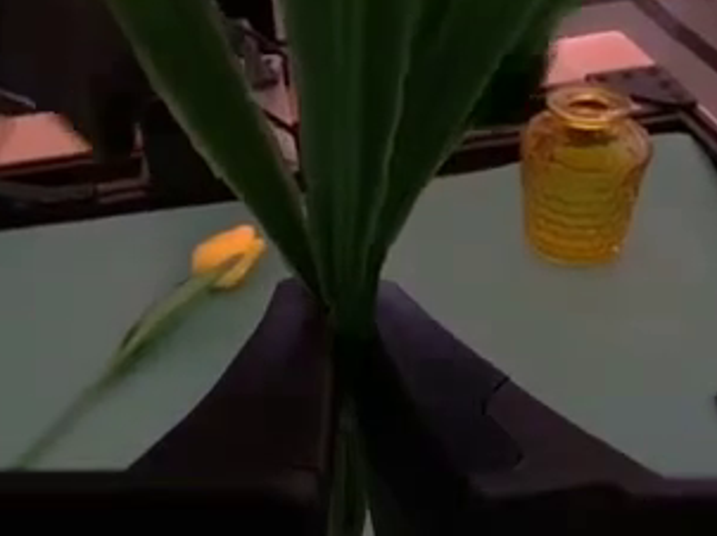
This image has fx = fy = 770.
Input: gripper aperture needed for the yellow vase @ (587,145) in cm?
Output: approximately 6.5 centimetres
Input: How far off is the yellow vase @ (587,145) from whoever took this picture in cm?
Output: approximately 43.8 centimetres
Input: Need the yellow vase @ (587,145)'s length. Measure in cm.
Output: approximately 10.7 centimetres
